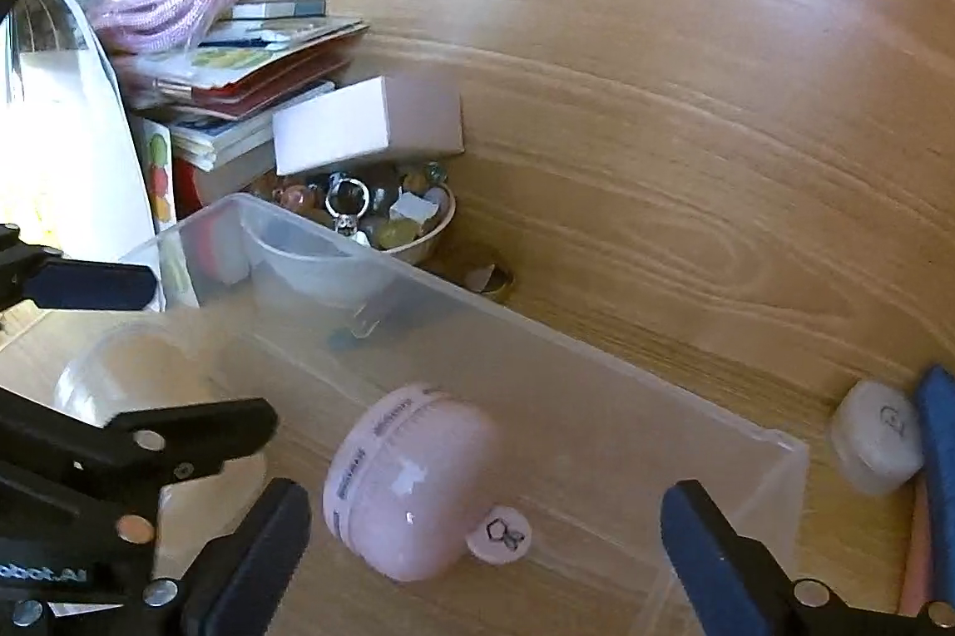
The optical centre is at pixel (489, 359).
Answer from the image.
(1) Give the round pink HYNTOOR compact's coordinates in the camera frame, in centimeters, with axes x right, y down, z forward.
Solution: (-2.0, 3.6, 13.7)
